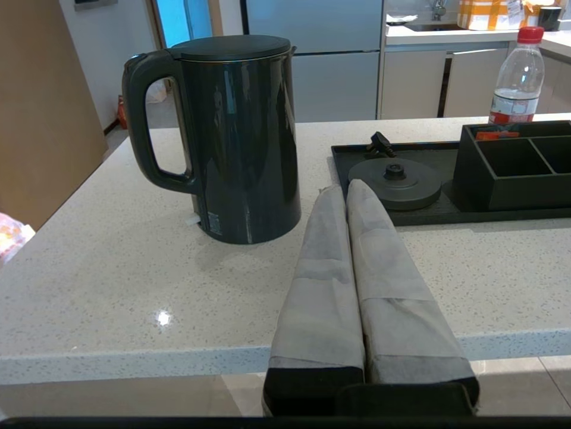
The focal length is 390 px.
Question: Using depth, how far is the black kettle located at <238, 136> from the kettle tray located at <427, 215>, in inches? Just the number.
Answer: 10.4

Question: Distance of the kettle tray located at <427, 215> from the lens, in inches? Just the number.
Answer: 19.7

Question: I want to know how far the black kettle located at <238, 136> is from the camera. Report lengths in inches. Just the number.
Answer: 16.7

